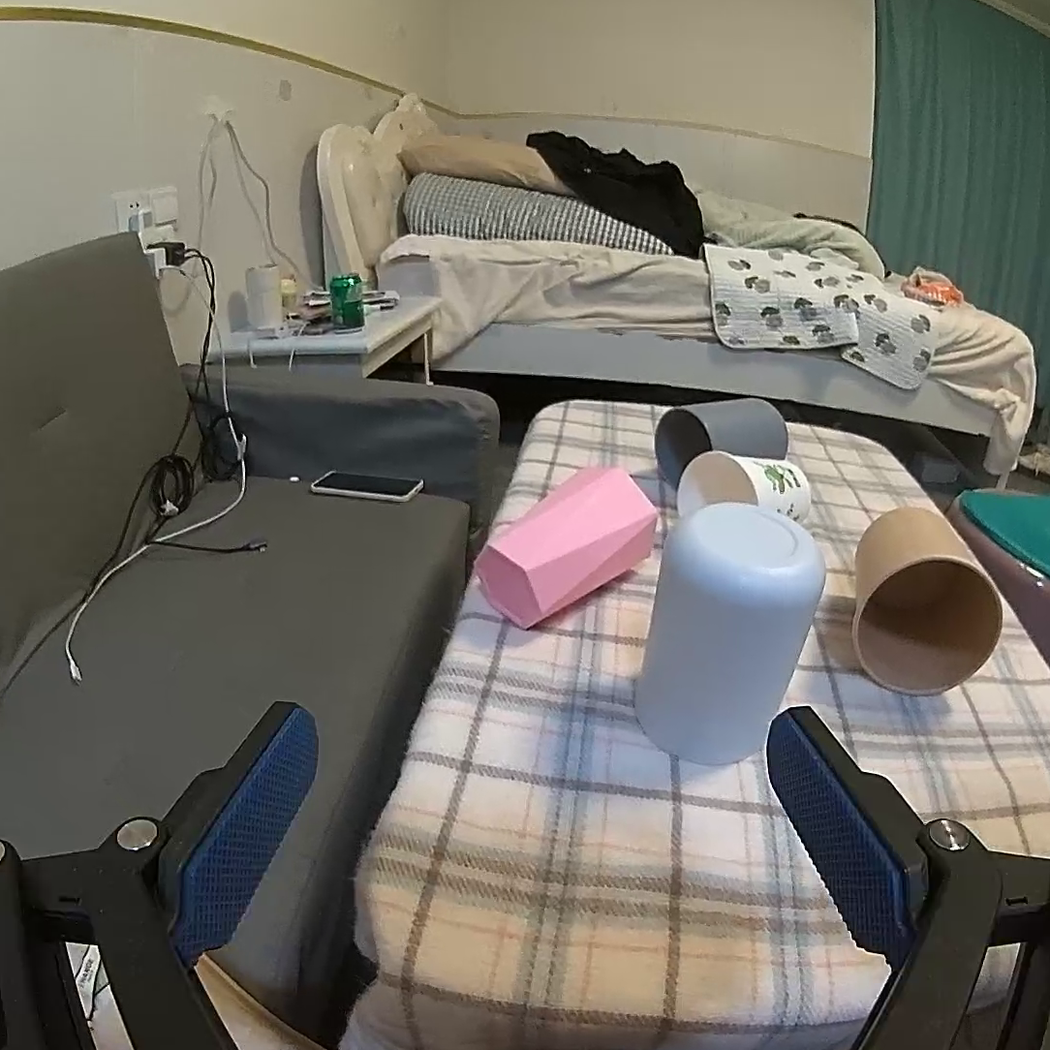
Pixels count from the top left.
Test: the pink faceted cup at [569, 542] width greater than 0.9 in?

yes

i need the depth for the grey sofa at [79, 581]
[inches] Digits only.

24.0

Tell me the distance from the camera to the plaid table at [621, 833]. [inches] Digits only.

8.7

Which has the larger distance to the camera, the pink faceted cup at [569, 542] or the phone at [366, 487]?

phone

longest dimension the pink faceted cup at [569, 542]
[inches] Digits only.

4.3

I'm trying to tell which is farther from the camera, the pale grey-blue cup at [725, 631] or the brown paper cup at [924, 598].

brown paper cup

